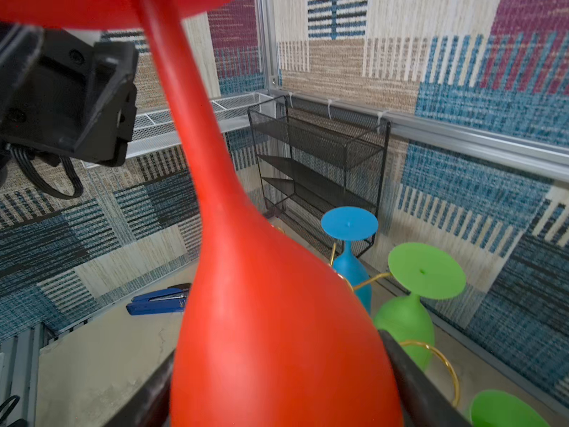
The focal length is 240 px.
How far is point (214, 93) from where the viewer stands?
0.64m

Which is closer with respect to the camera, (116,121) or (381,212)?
(116,121)

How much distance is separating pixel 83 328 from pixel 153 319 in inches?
6.46

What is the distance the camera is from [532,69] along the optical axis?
0.30m

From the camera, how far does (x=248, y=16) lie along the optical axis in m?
0.61

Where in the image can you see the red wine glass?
(275, 333)

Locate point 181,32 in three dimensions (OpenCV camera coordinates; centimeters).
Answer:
(-2.3, -3.8, 5.3)

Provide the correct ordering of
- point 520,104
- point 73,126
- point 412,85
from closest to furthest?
point 73,126 < point 520,104 < point 412,85

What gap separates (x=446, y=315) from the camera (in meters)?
0.55

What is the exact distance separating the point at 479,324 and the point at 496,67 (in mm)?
453

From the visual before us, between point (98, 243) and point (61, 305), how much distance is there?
0.18 m

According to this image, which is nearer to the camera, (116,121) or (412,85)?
(116,121)

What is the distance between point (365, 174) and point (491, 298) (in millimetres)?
341

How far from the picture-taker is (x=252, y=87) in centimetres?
69.5

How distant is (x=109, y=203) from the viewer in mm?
592

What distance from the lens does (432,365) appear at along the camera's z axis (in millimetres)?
79

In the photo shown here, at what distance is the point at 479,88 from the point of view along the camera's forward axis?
350mm

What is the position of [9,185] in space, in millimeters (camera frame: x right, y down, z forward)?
(-536, -51, 475)
